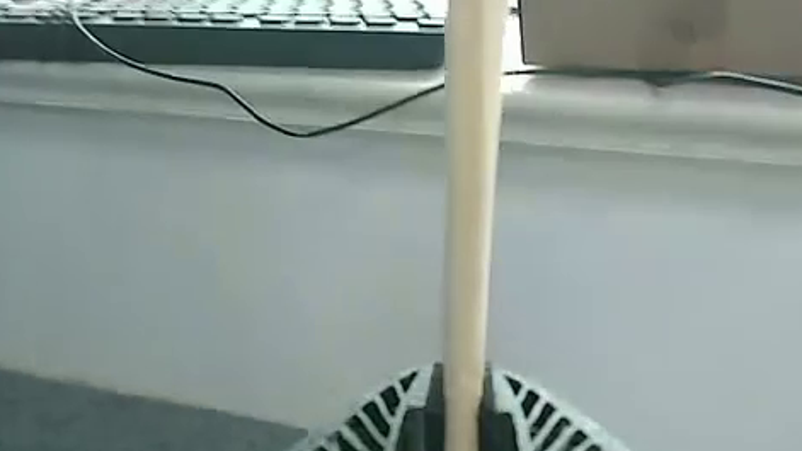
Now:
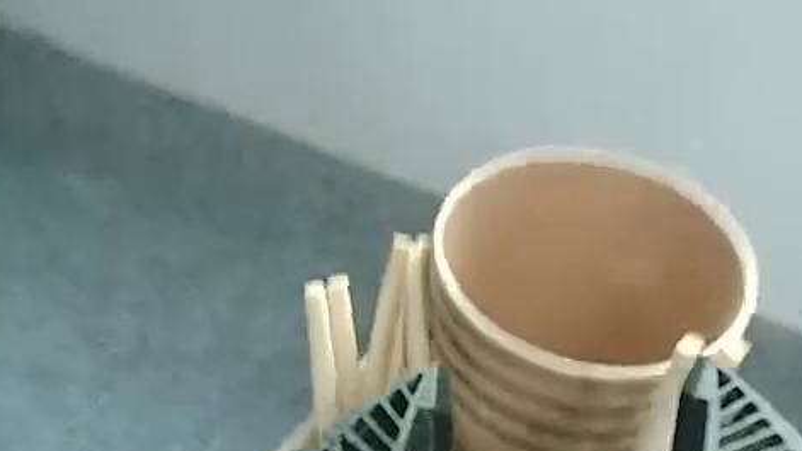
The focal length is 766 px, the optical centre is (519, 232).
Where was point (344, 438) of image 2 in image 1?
on the gripper
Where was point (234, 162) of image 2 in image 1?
out of view
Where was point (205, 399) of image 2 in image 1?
out of view
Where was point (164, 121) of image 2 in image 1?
[87, 426]
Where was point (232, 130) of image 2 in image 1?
[155, 418]
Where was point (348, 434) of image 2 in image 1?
on the gripper
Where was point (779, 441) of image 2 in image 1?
on the gripper
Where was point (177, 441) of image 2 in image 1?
out of view
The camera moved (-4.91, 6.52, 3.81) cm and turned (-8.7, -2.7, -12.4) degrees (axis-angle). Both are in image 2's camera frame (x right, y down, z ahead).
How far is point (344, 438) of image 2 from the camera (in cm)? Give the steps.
In image 1: it moves with the camera, so can't triangulate
Depth ≈ 10.5 cm
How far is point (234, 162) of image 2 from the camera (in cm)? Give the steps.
In image 1: out of view, so can't triangulate
Depth ≈ 52.2 cm
